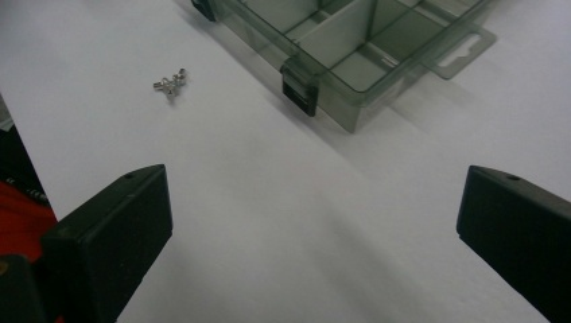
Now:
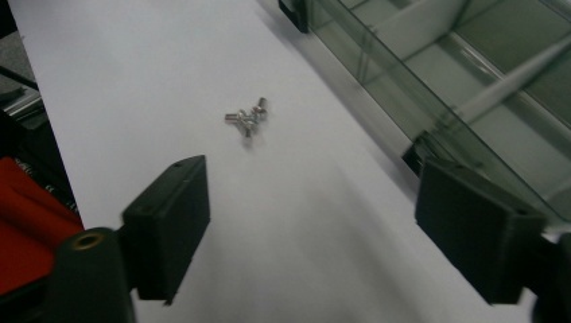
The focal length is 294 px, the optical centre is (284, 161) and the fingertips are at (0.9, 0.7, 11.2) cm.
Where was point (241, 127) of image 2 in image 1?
[166, 91]
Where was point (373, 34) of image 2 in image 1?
[244, 4]
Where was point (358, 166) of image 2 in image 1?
[255, 105]
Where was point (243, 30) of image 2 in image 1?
[167, 26]
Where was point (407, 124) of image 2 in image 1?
[276, 63]
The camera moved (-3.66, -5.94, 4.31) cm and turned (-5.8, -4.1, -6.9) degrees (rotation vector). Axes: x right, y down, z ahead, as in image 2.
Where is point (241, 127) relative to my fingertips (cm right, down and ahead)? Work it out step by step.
Match in image 1: (166, 91)
Lens distortion: small
Without the rotation = (166, 91) rotated by (5.8, 4.1, 6.9) degrees = (197, 48)
Parallax in y = 48 - 127 = -79 px
Pixels from centre = 48 - 161 = -113 px
Depth = (focal length * move down - pixels from centre * move ahead) / parallax = (294 * (-5.94) - (-113) * 4.31) / (-79) = (-1746.36 - (-487.03)) / (-79) = -1259.33 / (-79) = 15.9 cm
Right of the camera = (x - centre x) * depth / focal length = (241 - 284) * 15.9 / 294 = -2.3 cm
Down from the camera = (y - centre y) * depth / focal length = (127 - 161) * 15.9 / 294 = -1.8 cm
From the fingertips = (right, down, depth) - fingertips = (-2.3, -1.8, 15.9) - (0.9, 0.7, 11.2) = (-3.2, -2.5, 4.7) cm
Between the fingers? no
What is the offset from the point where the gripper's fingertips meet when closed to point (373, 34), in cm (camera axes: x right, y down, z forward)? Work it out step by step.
Match in image 1: (244, 4)
Lens distortion: small
Without the rotation = (244, 4) rotated by (5.8, 4.1, 6.9) degrees = (285, -38)
Parallax in x = 285 - 373 = -88 px
Pixels from centre = 285 - 284 = 1 px
Depth = (focal length * move right - pixels from centre * move ahead) / parallax = (294 * (-3.66) - 1 * 4.31) / (-88) = (-1076.04 - 4.31) / (-88) = -1080.35 / (-88) = 12.3 cm
Right of the camera = (x - centre x) * depth / focal length = (373 - 284) * 12.3 / 294 = 3.7 cm
Down from the camera = (y - centre y) * depth / focal length = (34 - 161) * 12.3 / 294 = -5.3 cm
From the fingertips = (right, down, depth) - fingertips = (3.7, -5.3, 12.3) - (0.9, 0.7, 11.2) = (2.8, -6.0, 1.1) cm
Between the fingers? no
